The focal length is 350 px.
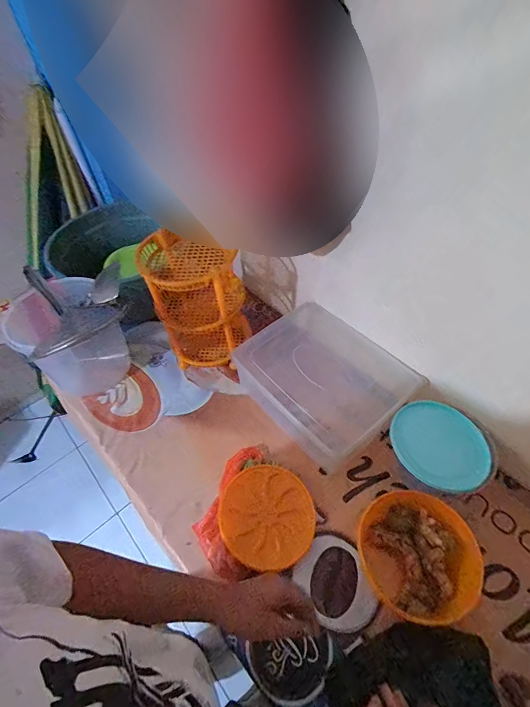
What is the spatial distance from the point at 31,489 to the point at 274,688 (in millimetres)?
1449

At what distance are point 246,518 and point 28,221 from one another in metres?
1.49

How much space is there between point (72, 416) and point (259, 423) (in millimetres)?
476

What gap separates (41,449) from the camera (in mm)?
1576

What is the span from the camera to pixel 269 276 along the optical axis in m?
1.06

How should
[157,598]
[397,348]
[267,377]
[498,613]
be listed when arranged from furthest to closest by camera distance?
[267,377] → [397,348] → [498,613] → [157,598]

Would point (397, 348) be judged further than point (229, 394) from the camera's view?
No

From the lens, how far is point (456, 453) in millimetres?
671

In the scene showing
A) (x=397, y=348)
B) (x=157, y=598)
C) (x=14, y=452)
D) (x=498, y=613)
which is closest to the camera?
(x=157, y=598)

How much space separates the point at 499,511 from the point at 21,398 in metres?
1.85

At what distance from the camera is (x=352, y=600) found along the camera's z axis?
63.0 centimetres

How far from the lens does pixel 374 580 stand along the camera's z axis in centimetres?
63.8

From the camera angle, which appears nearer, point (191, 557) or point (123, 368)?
point (191, 557)

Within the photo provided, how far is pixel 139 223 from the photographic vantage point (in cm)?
136.0

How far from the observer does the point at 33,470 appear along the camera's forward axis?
1560 mm

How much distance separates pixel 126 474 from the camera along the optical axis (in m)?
0.81

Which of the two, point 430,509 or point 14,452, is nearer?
point 430,509

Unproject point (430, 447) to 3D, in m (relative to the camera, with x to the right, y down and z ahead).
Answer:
(0.327, 0.186, 0.688)

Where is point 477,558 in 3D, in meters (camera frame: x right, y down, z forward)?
(0.356, 0.343, 0.585)

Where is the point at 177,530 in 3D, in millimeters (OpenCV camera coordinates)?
(-180, 365, 719)

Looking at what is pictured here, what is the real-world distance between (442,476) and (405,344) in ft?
0.97

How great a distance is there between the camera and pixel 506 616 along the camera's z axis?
602 millimetres

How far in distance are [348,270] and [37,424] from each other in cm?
157.6
